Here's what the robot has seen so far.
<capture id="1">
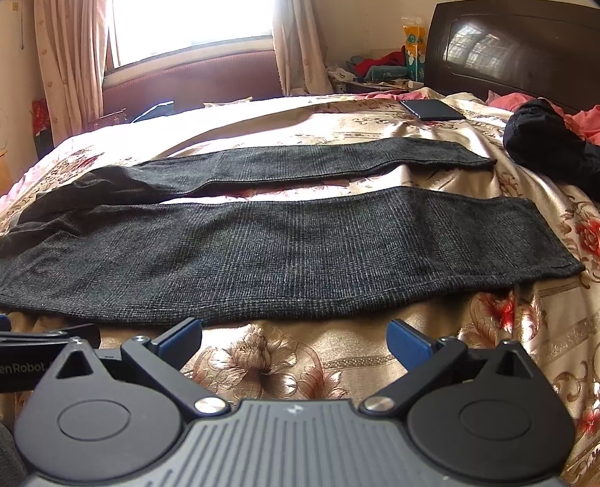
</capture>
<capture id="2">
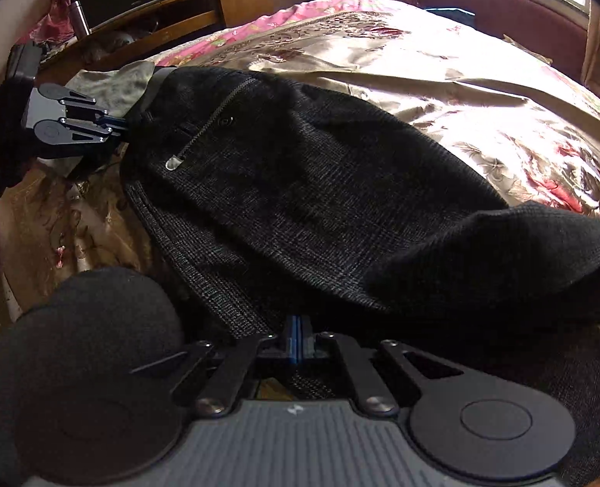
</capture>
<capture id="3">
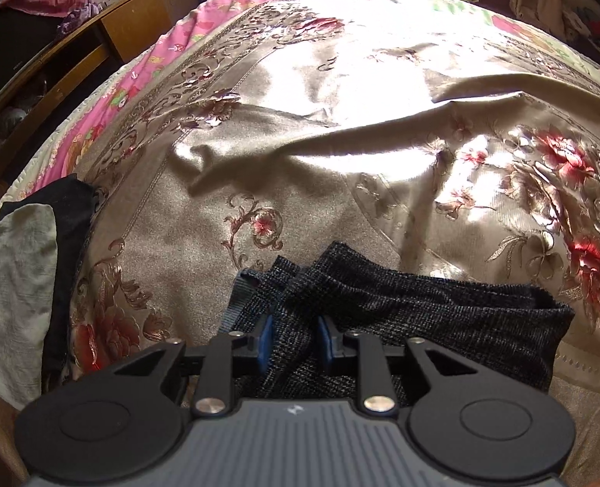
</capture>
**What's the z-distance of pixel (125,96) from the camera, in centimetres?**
roughly 40.5 centimetres

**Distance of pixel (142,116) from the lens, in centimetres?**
roughly 34.8 centimetres

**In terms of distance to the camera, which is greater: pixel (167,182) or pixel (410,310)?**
pixel (167,182)

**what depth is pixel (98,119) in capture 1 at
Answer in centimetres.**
roughly 158.0 centimetres

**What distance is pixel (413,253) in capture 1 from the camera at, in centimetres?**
roughly 23.3 centimetres

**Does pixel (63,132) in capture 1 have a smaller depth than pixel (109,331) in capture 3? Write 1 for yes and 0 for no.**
0

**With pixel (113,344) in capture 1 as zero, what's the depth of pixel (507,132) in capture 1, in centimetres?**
roughly 22.8 centimetres

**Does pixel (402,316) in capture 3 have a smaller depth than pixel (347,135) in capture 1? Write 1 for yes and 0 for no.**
1

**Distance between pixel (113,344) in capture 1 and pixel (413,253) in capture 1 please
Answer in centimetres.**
roughly 25.8 centimetres

